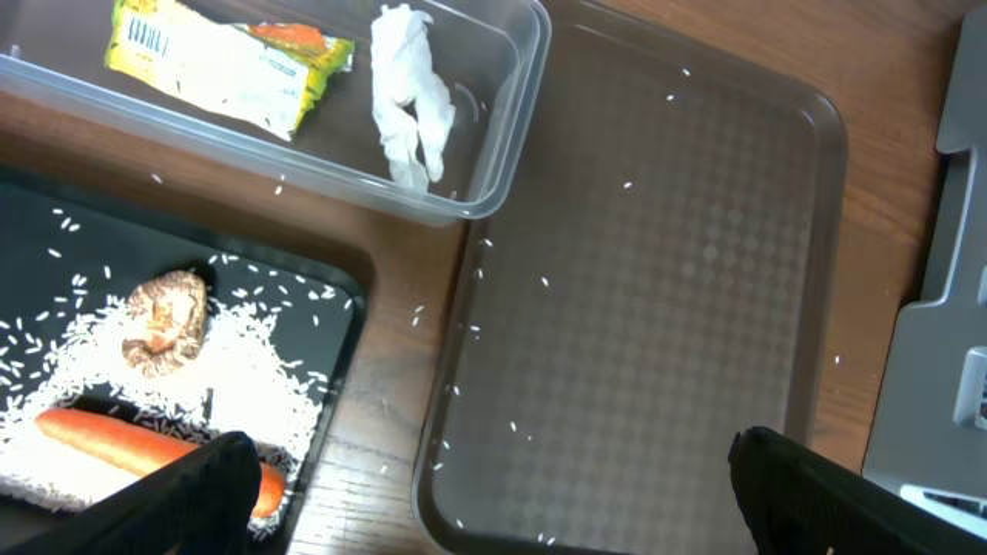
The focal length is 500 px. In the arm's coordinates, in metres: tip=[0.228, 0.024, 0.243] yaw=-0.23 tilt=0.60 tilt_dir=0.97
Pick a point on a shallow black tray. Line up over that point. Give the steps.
Shallow black tray: pixel (184, 245)
Spot straight below the gripper: (404, 364)
Offset right in the image ≈ -0.140 m
Offset up in the image ≈ 0.075 m
Image right, in the arm's axes = (cos(yaw), sin(yaw)) = (cos(-0.23), sin(-0.23)) = (0.974, -0.228)
Image up, in the arm's axes = (-sin(yaw), cos(yaw)) = (0.228, 0.974)
Move = offset right × image right + offset up × image up = -0.140 × (0.974, -0.228) + 0.075 × (0.228, 0.974) = (-0.119, 0.105) m
Goal = tip + move = (0.228, 0.024) + (-0.119, 0.105) = (0.109, 0.129) m
Distance to move = √((-0.119)² + 0.105²) = 0.159 m
Lined up to begin with (within 0.02 m)? 0.159 ≥ 0.02, so no
